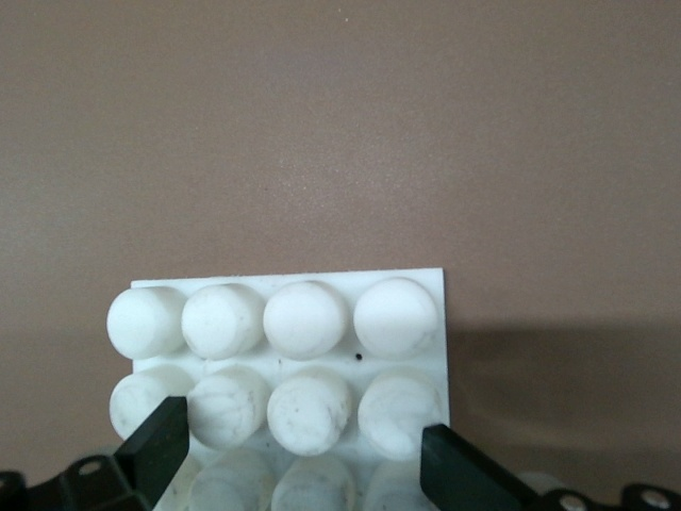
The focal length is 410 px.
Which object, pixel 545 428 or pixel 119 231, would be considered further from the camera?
pixel 119 231

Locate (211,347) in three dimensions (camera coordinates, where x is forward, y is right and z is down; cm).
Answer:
(15.1, -4.9, 3.3)

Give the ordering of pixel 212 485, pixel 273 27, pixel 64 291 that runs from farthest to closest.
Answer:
pixel 64 291 > pixel 273 27 > pixel 212 485

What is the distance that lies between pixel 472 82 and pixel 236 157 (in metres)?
0.10

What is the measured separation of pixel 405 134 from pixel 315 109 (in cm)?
3.9

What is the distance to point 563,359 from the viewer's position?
148 millimetres

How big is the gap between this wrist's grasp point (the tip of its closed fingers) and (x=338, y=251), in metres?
0.06

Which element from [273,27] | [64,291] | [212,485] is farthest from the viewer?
[64,291]

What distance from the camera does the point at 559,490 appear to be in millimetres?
104

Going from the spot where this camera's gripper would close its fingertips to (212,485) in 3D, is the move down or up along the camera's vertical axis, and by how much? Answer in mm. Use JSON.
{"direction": "down", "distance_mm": 20}

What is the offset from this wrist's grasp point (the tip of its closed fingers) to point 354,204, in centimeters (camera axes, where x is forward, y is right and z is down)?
(0.1, 1.5, -8.1)

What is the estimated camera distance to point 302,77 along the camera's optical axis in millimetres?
170

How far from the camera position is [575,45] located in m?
0.15

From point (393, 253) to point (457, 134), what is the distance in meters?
0.05

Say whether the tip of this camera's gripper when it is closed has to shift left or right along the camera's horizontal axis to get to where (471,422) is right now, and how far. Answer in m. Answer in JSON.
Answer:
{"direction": "right", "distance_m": 0.059}

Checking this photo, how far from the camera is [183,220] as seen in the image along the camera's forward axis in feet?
0.59

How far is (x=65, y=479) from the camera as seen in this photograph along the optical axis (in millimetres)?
100

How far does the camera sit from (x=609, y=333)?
0.14 m

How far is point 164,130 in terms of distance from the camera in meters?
0.18

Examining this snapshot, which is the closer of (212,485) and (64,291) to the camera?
(212,485)

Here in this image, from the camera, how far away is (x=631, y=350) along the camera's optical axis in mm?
143

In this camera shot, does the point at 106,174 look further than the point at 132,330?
Yes

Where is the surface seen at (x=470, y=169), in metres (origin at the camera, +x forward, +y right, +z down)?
(0.155, 0.048, -0.033)

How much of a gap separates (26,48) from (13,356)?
0.15m

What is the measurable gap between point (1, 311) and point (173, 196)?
110 millimetres

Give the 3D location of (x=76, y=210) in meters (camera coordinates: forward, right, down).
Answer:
(0.193, -0.127, -0.022)

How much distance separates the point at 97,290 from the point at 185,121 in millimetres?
88
